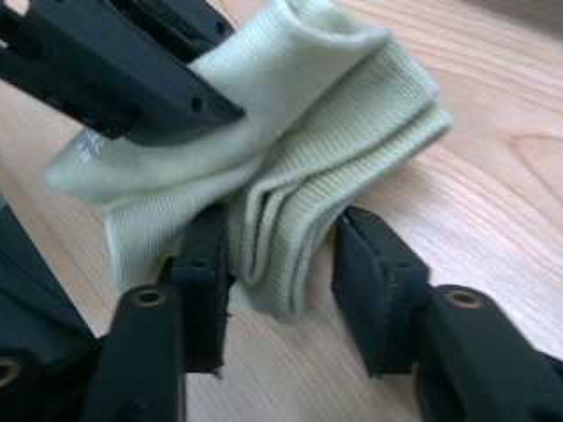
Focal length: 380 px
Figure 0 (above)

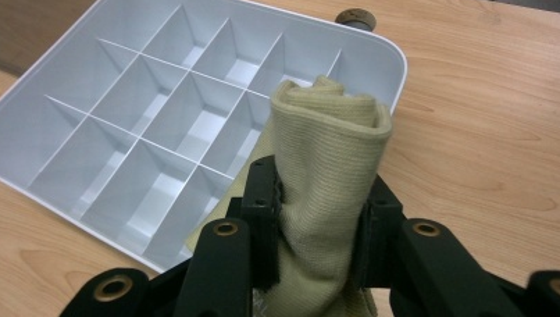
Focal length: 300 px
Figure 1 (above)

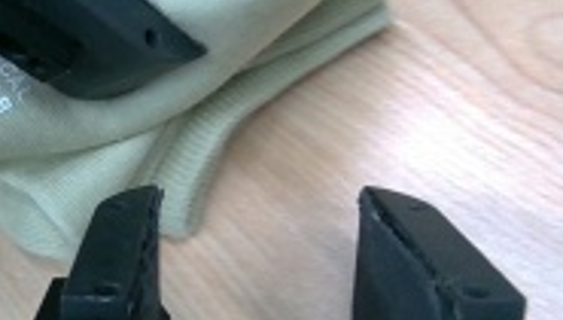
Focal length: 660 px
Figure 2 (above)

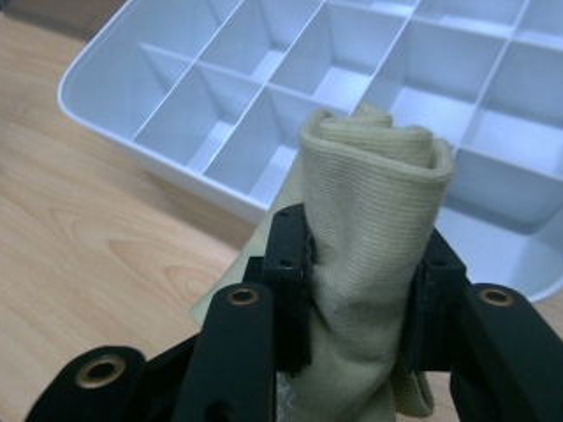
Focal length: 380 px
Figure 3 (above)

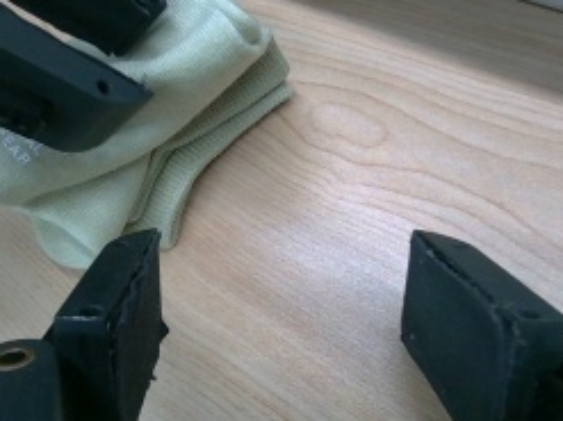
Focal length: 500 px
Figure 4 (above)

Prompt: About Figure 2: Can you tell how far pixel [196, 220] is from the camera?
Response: Looks like 132 mm.

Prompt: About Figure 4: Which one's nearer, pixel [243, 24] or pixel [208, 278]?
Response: The closer one is pixel [243, 24].

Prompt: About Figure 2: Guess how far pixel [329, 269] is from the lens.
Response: Estimated at 123 mm.

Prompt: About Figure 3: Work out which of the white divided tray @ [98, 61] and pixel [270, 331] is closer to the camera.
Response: Pretty sure it's pixel [270, 331].

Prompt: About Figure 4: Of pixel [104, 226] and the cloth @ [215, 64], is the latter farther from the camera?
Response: No

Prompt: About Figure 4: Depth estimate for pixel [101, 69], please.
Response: Depth: 84 mm.

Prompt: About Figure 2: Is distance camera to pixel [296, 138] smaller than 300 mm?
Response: Yes

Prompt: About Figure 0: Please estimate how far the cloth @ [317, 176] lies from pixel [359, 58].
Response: ~25 mm

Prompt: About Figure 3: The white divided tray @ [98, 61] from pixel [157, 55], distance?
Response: roughly 39 mm

